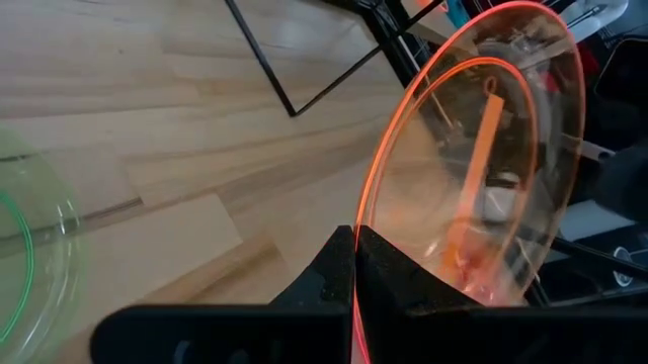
Which one is closer up, pixel (50, 104) or pixel (150, 146)?

pixel (50, 104)

Tell me how far into the scene pixel (154, 270) sits, measured from the camera. Report lengths in centimetres. Number only.

18.7

distance from camera to pixel (505, 289) in centimetres? Number only.

18.0

Could you figure out which of pixel (34, 323) and pixel (188, 26) is farther away?

pixel (188, 26)

Find the depth of pixel (196, 189). Report lengths in centimetres. Number only.

22.8

Please compute the straight-line distance between pixel (34, 323) and pixel (50, 104). Report lengths in centimetres. Number only.

11.7

